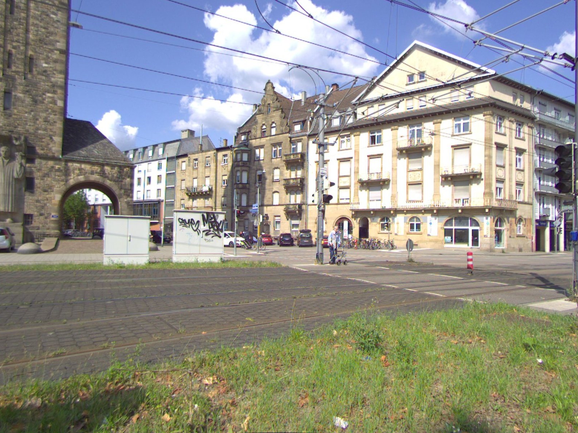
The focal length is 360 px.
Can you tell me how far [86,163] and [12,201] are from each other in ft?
18.7

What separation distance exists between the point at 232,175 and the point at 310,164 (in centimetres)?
1525

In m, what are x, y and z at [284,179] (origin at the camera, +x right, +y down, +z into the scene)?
(-0.78, -5.31, 53.04)

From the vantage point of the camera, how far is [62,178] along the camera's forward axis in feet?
91.2

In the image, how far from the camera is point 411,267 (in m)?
14.3

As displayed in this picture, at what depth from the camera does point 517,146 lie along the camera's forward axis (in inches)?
1655

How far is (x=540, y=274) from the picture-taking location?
13093 millimetres

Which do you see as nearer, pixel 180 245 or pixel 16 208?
pixel 180 245

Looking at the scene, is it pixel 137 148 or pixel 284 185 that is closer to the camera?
pixel 284 185

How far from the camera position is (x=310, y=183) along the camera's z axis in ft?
169

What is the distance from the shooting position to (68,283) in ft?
27.8

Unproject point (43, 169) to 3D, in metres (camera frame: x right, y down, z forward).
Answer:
(-19.03, -3.51, 27.18)

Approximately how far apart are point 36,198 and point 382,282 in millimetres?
27931

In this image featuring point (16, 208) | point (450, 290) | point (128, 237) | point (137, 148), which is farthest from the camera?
point (137, 148)

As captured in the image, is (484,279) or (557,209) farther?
(557,209)

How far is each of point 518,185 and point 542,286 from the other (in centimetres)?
3856

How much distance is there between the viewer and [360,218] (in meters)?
48.3

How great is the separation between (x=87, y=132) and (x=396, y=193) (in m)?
34.1

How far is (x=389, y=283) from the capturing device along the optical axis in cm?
982

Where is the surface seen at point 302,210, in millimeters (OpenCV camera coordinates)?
(1972, -827, 52111)

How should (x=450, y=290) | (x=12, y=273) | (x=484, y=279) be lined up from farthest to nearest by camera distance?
1. (x=484, y=279)
2. (x=12, y=273)
3. (x=450, y=290)

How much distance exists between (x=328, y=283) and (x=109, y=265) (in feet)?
25.0

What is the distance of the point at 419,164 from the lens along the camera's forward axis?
4301cm
